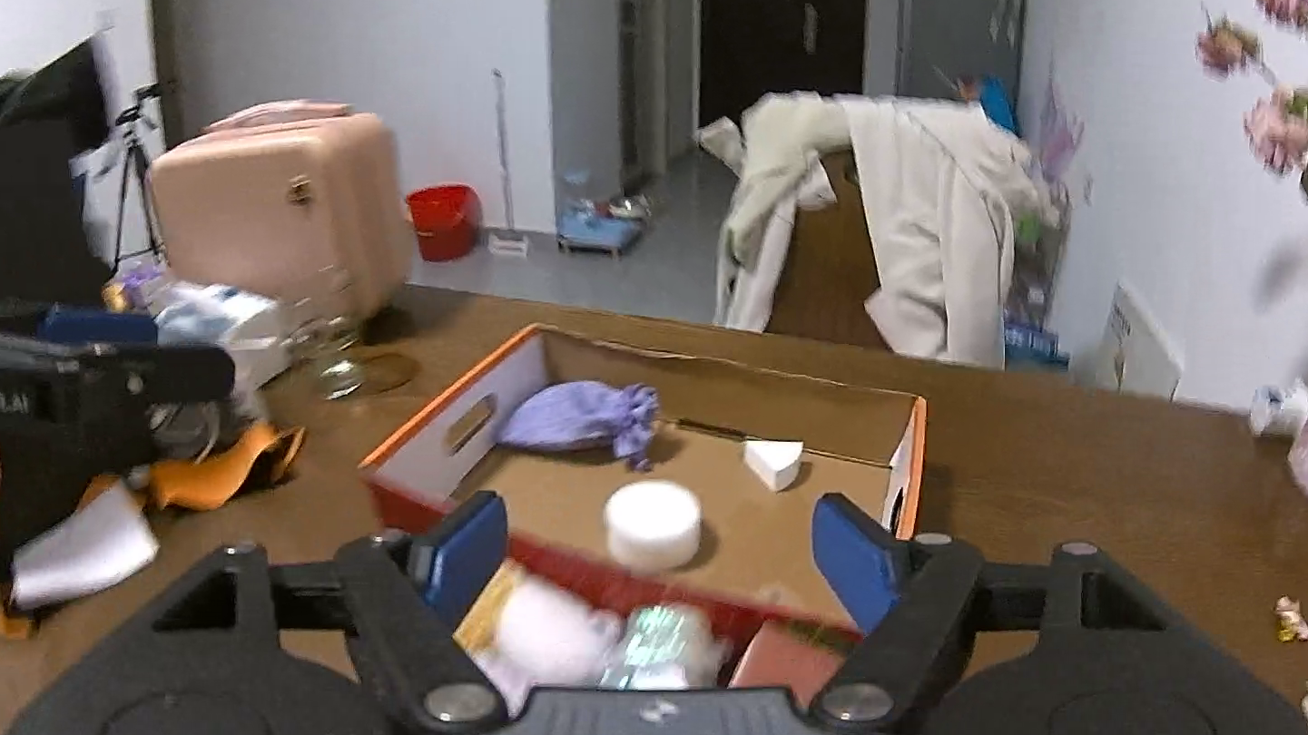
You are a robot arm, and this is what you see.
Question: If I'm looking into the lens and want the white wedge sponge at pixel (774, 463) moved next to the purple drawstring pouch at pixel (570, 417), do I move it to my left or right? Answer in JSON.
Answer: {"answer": "right"}

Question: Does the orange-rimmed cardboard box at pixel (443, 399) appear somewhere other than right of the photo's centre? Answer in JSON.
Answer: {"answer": "yes"}

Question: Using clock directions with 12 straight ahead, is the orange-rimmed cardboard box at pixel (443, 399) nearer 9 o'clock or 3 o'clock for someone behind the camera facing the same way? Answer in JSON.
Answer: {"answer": "9 o'clock"}

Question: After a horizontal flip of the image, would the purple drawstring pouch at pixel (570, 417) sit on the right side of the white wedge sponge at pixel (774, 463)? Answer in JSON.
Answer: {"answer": "yes"}

